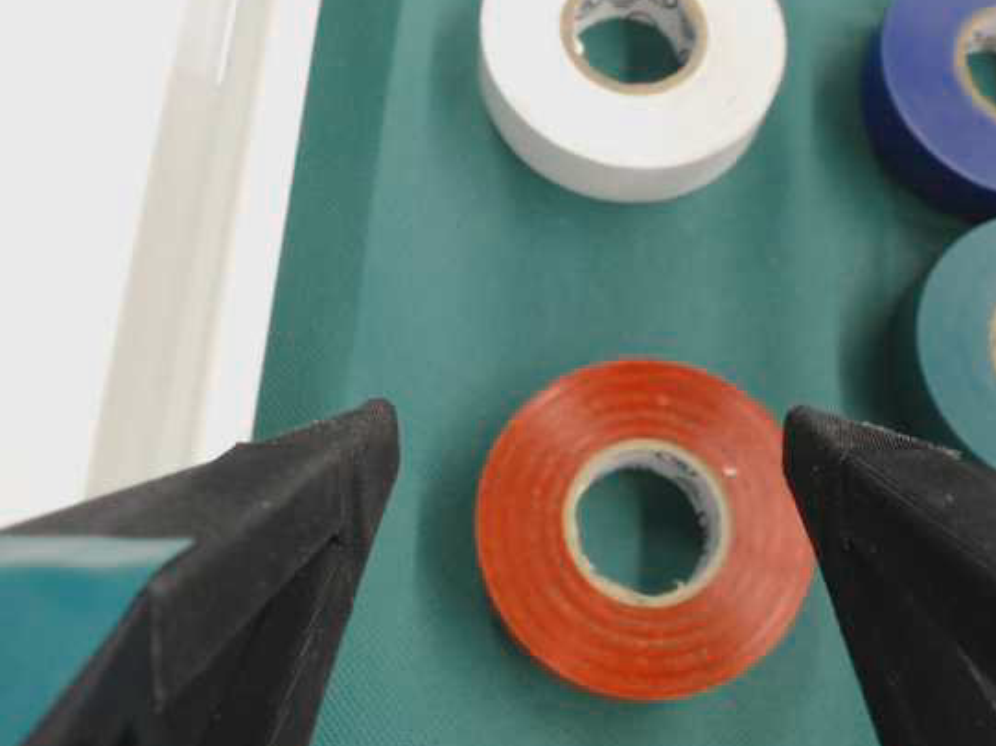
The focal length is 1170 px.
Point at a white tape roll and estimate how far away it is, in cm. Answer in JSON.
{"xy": [628, 142], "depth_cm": 27.5}
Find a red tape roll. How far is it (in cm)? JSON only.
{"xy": [669, 419], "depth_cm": 25.6}
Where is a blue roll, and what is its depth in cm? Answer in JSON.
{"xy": [980, 161], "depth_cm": 28.5}
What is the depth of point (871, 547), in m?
0.132
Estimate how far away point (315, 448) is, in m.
0.137
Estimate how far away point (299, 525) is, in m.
0.127
